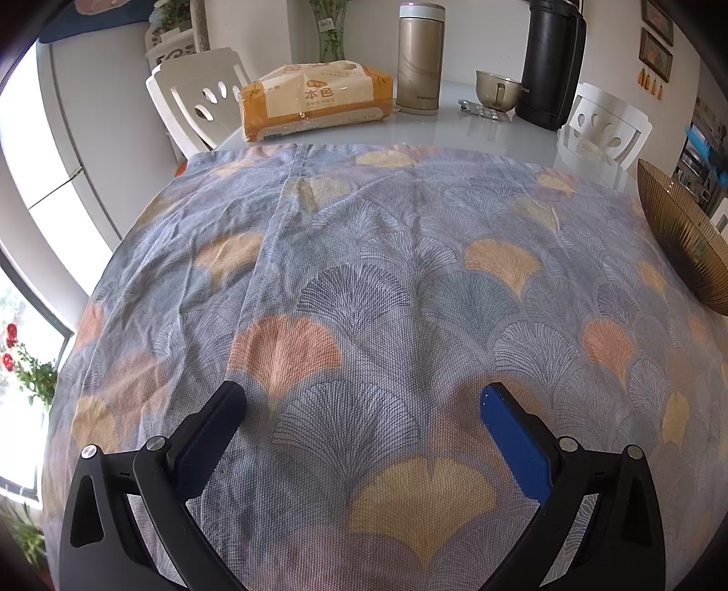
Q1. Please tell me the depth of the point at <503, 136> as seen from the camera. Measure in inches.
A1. About 12.9 in

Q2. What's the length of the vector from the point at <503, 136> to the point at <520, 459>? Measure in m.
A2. About 0.431 m

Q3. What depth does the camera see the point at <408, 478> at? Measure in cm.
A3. About 9.2 cm

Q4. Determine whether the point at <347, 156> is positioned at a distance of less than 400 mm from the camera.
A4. Yep

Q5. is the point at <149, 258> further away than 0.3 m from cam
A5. Nope

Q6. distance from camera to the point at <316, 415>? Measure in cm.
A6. About 10.7 cm

